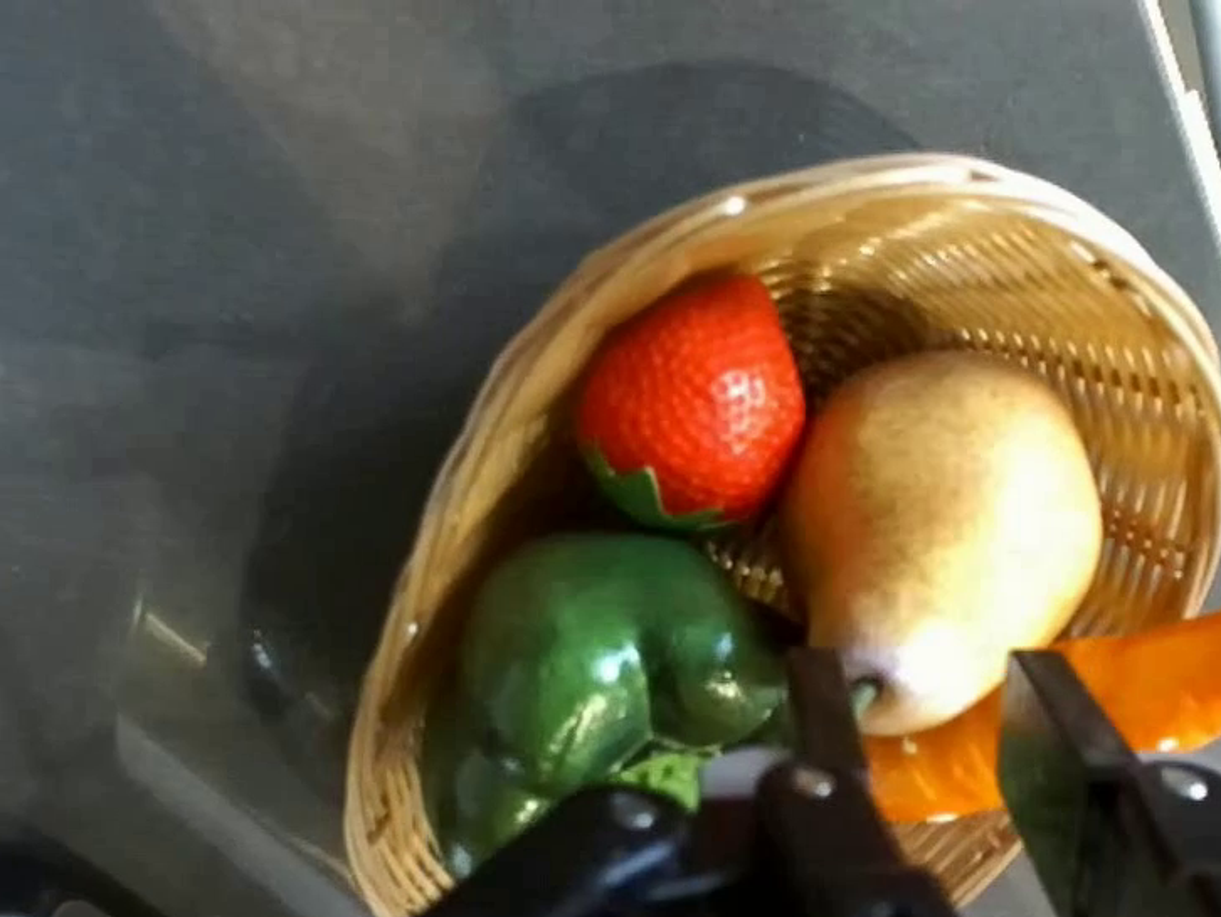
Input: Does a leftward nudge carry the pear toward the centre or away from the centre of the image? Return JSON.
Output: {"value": "toward the centre"}
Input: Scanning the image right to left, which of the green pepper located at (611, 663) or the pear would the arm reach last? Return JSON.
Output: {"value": "the green pepper"}
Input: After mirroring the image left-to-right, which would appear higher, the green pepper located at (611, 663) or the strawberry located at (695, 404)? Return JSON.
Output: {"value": "the strawberry"}
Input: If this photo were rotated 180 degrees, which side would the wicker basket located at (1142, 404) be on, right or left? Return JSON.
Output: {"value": "left"}
